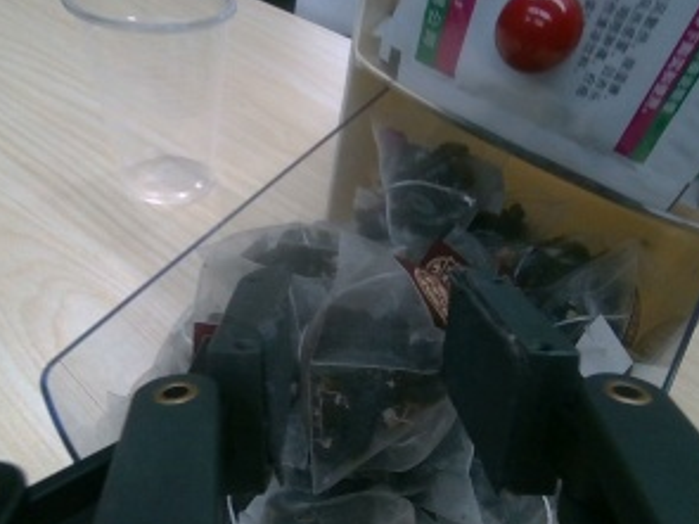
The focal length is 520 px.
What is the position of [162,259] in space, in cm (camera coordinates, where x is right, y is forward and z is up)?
(-8.7, 23.5, 0.1)

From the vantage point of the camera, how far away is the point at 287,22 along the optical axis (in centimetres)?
47.2

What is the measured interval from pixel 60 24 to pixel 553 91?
41.2cm

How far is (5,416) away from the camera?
0.557 feet

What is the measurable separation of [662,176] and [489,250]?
0.06 m

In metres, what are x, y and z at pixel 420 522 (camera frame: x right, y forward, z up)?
(0.018, 0.129, -0.066)

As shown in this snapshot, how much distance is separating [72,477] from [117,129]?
20.5 cm

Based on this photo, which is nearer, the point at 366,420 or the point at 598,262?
the point at 366,420

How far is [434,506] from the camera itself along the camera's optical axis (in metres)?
0.13

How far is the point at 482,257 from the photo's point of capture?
17.5 centimetres

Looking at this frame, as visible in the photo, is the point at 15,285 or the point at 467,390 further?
the point at 15,285

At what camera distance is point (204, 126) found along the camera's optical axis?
0.792ft

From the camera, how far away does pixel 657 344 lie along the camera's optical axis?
16.2 cm

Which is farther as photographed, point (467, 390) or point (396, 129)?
point (396, 129)

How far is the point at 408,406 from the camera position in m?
0.09

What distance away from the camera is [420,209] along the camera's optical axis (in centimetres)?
17.4

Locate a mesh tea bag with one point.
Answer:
[366, 378]
